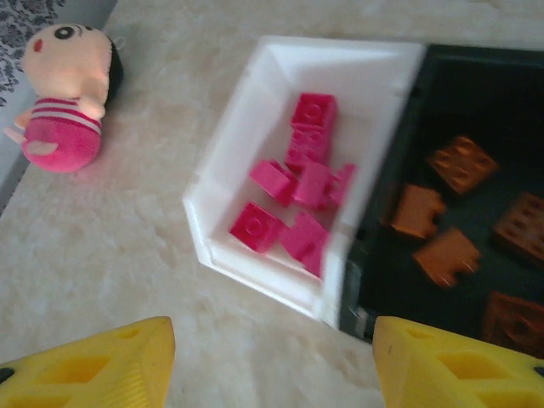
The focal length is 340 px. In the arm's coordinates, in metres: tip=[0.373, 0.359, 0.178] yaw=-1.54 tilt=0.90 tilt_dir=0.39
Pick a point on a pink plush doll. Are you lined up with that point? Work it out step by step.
Pink plush doll: at (65, 88)
Where the gripper would land, going straight down: (358, 335)
Error right in the picture ≈ -0.296 m
Error up in the picture ≈ 0.264 m
Picture right, in the arm's axes = (cos(yaw), sin(yaw)) = (cos(-1.54), sin(-1.54)) = (0.031, -1.000)
Picture up, in the arm's axes = (-sin(yaw), cos(yaw)) = (1.000, 0.031)
Move = error right * picture right + error up * picture up = -0.296 * (0.031, -1.000) + 0.264 * (1.000, 0.031) = (0.255, 0.304) m
Goal = tip + move = (0.373, 0.359) + (0.255, 0.304) = (0.628, 0.663) m
Length of the move = sqrt(0.255^2 + 0.304^2) = 0.397 m
Lined up (within 0.02 m)? 0.397 >= 0.02, so no
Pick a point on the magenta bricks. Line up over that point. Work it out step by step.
Magenta bricks: at (301, 183)
Where the gripper would land, going straight down: (358, 335)
Error right in the picture ≈ -0.033 m
Error up in the picture ≈ 0.108 m
Picture right, in the arm's axes = (cos(yaw), sin(yaw)) = (cos(-1.54), sin(-1.54)) = (0.031, -1.000)
Picture up, in the arm's axes = (-sin(yaw), cos(yaw)) = (1.000, 0.031)
Move = error right * picture right + error up * picture up = -0.033 * (0.031, -1.000) + 0.108 * (1.000, 0.031) = (0.107, 0.036) m
Goal = tip + move = (0.373, 0.359) + (0.107, 0.036) = (0.480, 0.395) m
Length of the move = sqrt(0.107^2 + 0.036^2) = 0.113 m
Already lined up (within 0.02 m)? 0.113 >= 0.02, so no
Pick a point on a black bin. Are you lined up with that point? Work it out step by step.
Black bin: at (476, 85)
Where the gripper would land, going straight down: (358, 335)
Error right in the picture ≈ 0.089 m
Error up in the picture ≈ 0.139 m
Picture right, in the arm's axes = (cos(yaw), sin(yaw)) = (cos(-1.54), sin(-1.54)) = (0.031, -1.000)
Picture up, in the arm's axes = (-sin(yaw), cos(yaw)) = (1.000, 0.031)
Move = error right * picture right + error up * picture up = 0.089 * (0.031, -1.000) + 0.139 * (1.000, 0.031) = (0.142, -0.085) m
Goal = tip + move = (0.373, 0.359) + (0.142, -0.085) = (0.515, 0.274) m
Length of the move = sqrt(0.142^2 + (-0.085)^2) = 0.165 m
Lined up (within 0.02 m)? 0.165 >= 0.02, so no
